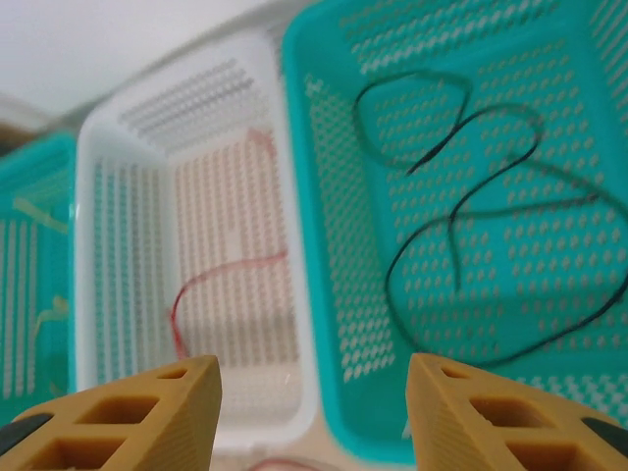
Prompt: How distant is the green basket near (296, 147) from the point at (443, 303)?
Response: Roughly 18.4 cm.

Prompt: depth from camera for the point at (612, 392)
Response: Roughly 25.9 cm.

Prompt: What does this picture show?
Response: It shows a wrist or gripper camera's view of plastic baskets holding lengths of cable or cord, with two orange-tan gripper fingers at the bottom edge.

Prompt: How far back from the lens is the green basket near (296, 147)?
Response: Roughly 30.6 cm.

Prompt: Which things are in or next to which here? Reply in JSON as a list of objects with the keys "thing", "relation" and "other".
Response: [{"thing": "dark cables", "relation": "in", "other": "large teal basket on the right"}, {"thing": "red cable", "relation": "in", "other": "white basket"}, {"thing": "white basket", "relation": "next to", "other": "large teal basket on the right"}]

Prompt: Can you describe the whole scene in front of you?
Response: Three plastic baskets stand side by side: a teal one partly in view on the left, a white one in the middle and a large teal one on the right. Dark cables lie in the right basket, a red one in the white basket, and something yellowish-green in the left one. The tips of my gripper's two orange-tan fingers reach in from the bottom, and the picture is a little blurry.

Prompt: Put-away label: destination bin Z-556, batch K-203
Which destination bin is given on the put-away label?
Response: The destination bin is Z-556.

